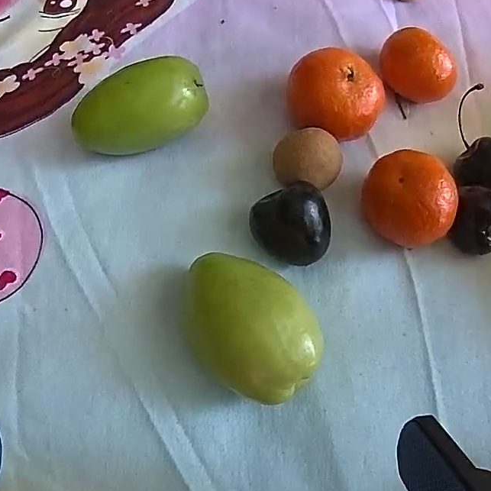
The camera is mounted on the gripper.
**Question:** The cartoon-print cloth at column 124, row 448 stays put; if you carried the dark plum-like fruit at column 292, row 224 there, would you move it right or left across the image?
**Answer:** left

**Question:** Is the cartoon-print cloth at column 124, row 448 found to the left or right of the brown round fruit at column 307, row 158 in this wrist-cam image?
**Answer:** left

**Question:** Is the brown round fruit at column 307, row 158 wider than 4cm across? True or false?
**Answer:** false

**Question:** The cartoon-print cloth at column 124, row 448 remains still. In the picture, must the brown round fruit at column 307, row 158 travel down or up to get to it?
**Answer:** down

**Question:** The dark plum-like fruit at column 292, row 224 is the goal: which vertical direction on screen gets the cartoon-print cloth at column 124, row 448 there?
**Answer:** up

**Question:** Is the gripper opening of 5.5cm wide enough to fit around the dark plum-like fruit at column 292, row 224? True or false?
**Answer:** true

